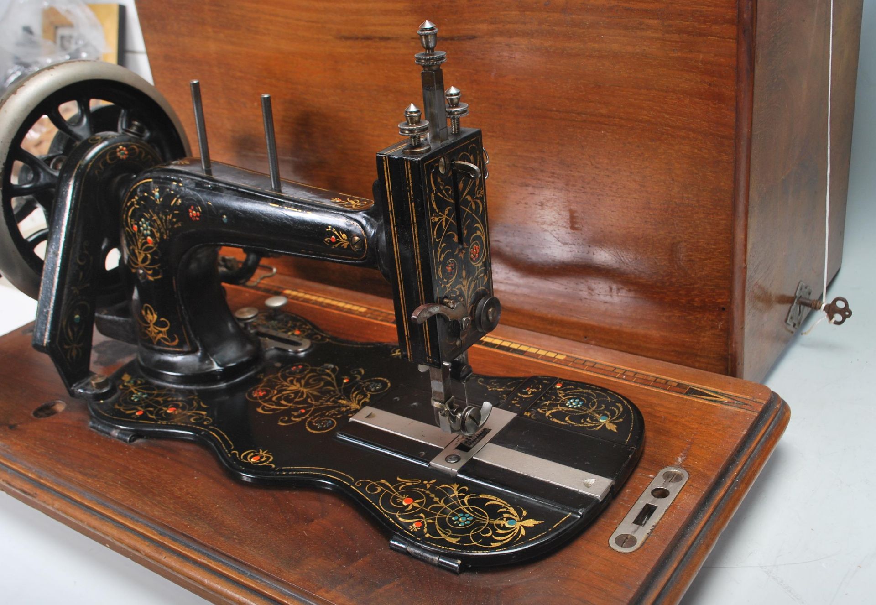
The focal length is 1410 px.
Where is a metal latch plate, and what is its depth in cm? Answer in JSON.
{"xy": [648, 509], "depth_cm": 70.5}
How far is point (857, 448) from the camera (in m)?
0.811
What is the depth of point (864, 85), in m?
0.979
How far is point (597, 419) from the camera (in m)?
0.754
